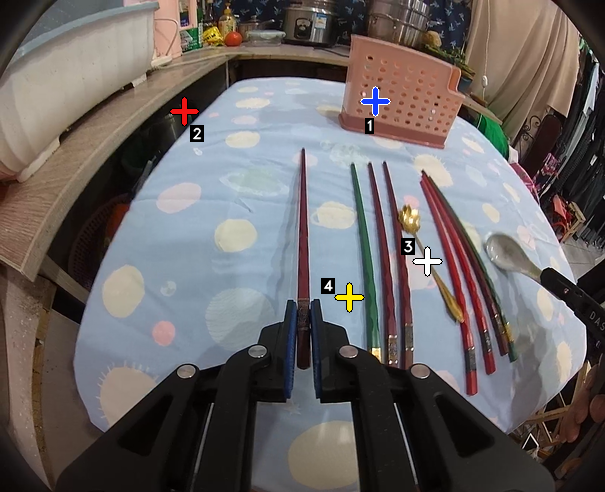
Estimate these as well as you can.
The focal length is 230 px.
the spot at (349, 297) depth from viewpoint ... 0.16 m.
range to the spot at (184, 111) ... 0.51 m.
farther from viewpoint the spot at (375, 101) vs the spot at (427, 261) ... The spot at (375, 101).
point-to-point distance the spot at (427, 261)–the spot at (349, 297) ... 0.08 m.
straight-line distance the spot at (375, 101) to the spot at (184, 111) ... 0.53 m.
